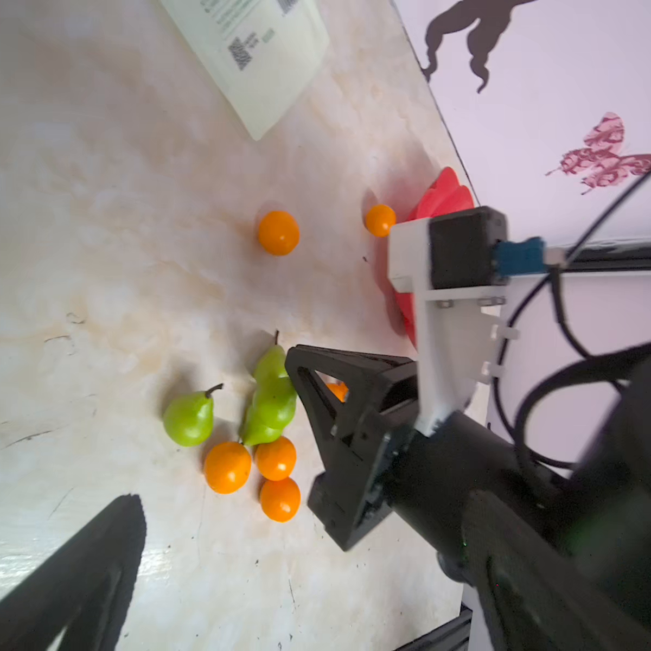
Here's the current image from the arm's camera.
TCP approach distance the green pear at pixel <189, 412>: 0.115 m
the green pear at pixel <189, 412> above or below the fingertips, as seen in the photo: above
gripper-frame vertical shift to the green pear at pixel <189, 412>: 0.066 m down
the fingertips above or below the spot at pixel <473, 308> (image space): below
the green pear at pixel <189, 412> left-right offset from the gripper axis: 0.067 m to the left
